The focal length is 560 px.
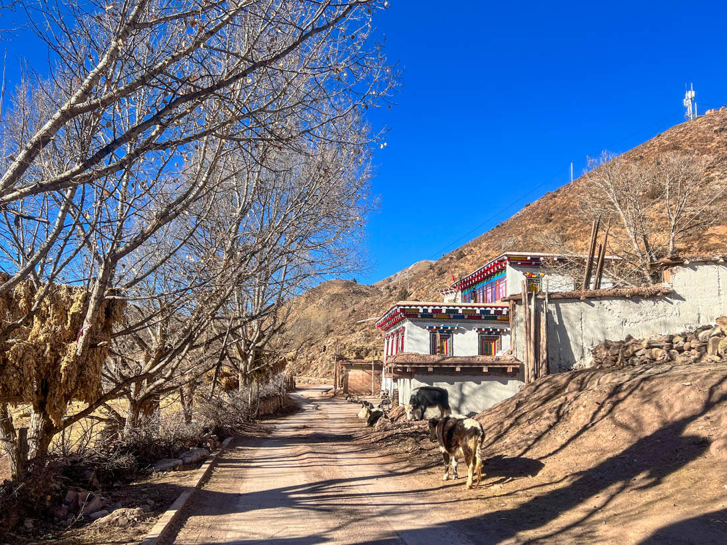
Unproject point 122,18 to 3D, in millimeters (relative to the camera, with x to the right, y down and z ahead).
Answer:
(-2326, -2452, 5426)

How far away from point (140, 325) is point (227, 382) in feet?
69.0

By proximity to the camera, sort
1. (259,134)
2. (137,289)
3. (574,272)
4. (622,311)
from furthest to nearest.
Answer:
(574,272), (622,311), (137,289), (259,134)

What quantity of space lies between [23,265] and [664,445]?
10.3 metres

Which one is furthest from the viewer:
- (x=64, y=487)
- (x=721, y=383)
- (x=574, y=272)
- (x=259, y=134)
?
(x=574, y=272)

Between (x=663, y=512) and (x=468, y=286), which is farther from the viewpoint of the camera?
(x=468, y=286)

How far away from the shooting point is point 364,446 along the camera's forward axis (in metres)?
16.6

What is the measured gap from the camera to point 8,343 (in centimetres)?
794

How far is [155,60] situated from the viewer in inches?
249

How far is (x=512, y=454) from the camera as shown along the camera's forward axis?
12.0 meters

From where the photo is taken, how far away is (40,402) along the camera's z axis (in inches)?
322

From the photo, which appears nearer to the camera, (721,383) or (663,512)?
(663,512)

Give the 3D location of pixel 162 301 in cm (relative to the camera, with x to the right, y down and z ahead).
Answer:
(-423, 60, 1181)

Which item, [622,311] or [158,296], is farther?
[622,311]

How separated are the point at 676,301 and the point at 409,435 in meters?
9.32

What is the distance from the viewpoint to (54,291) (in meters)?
8.41

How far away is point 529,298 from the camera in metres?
17.3

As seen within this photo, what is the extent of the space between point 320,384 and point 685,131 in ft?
177

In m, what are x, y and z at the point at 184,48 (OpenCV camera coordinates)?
(-1.87, -2.35, 5.89)

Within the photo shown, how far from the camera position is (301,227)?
1521 cm

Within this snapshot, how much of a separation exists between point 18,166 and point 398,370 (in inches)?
653

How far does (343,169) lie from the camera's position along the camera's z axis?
1547cm

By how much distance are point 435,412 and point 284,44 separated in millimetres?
14582
